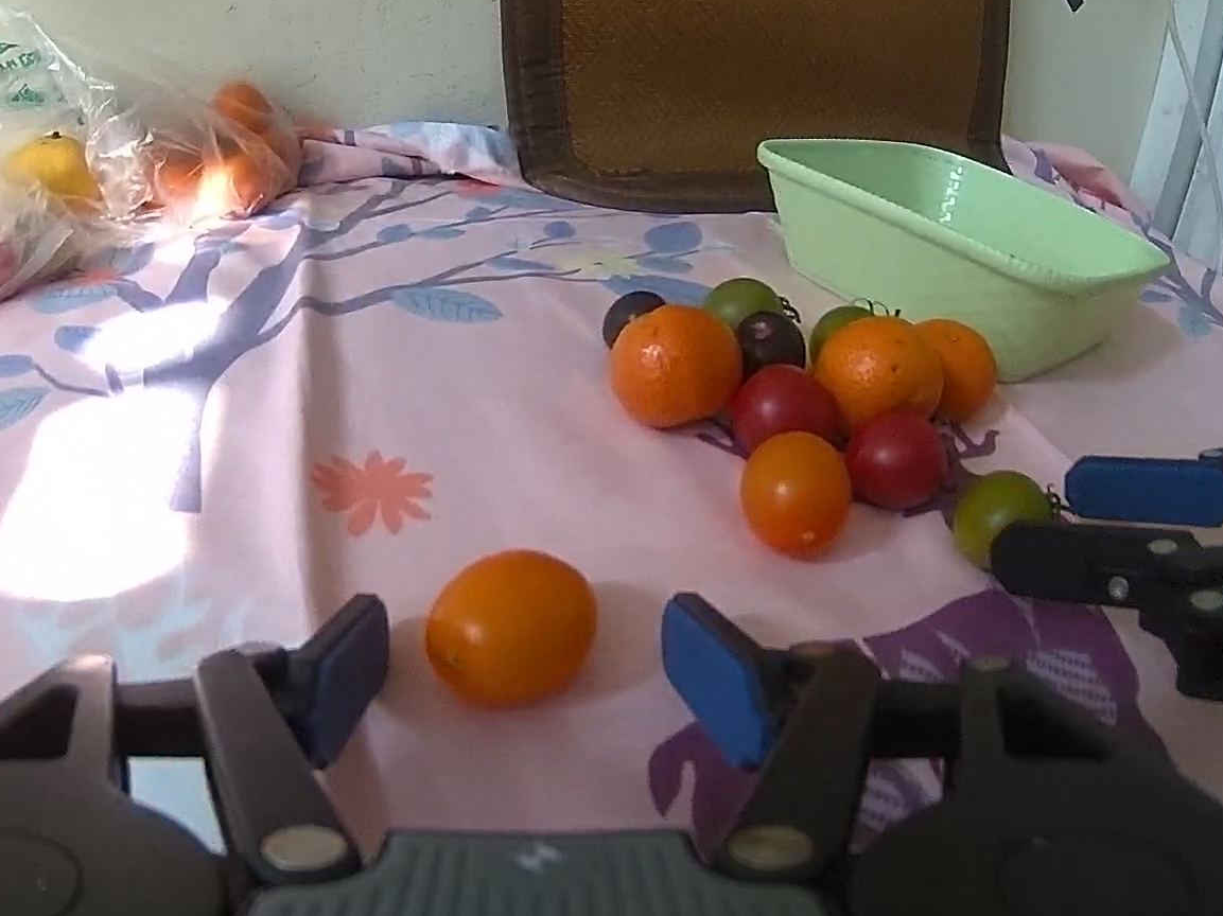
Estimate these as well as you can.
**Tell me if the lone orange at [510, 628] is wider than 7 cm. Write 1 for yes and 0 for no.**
0

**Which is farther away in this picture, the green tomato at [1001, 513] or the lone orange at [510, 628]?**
I think the green tomato.

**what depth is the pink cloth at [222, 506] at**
That's 7.3 in.

